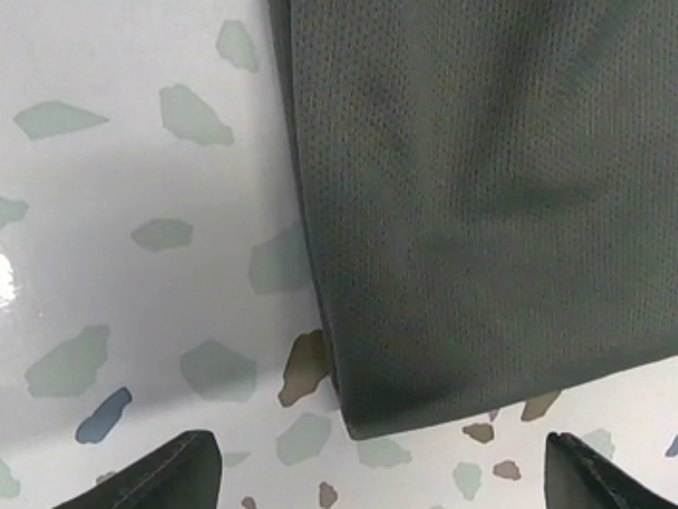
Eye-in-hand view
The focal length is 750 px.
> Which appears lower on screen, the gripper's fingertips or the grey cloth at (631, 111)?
the gripper's fingertips
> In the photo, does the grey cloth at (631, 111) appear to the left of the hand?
no
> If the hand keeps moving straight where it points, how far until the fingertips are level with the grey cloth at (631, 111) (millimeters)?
around 75 mm
